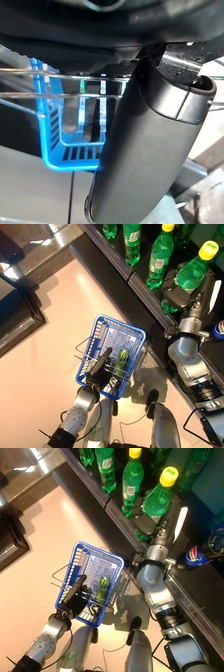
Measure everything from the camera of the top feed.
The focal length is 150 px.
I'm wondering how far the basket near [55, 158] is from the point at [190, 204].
1136 mm
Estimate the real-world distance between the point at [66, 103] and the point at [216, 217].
1224 mm
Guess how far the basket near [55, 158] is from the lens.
300 mm
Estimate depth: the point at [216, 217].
931 mm
